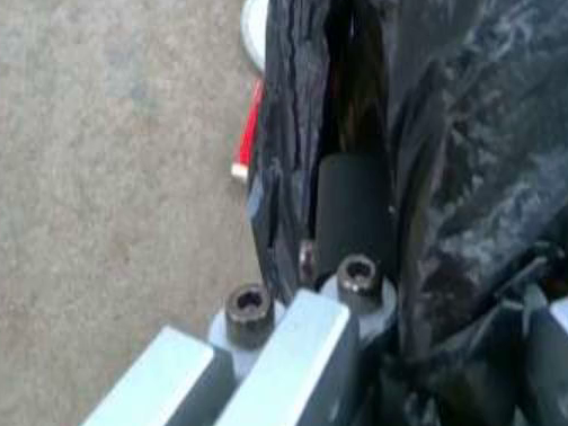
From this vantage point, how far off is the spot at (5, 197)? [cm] about 48.1 cm
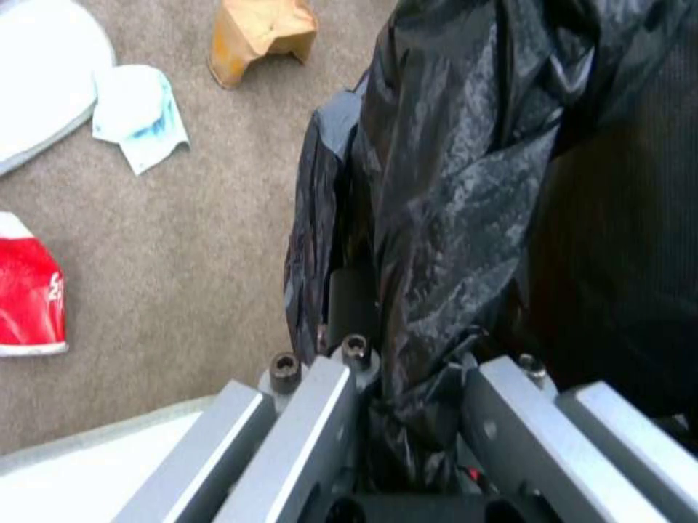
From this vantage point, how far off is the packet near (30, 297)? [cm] about 32.5 cm
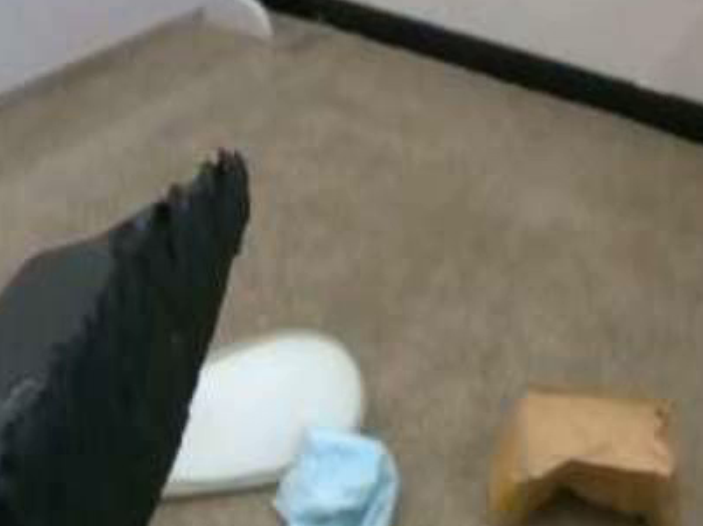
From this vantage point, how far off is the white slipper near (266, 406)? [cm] about 79.2 cm
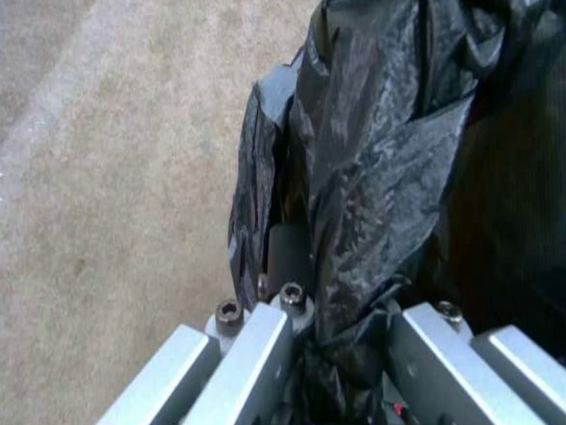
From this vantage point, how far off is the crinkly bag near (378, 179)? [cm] about 8.6 cm
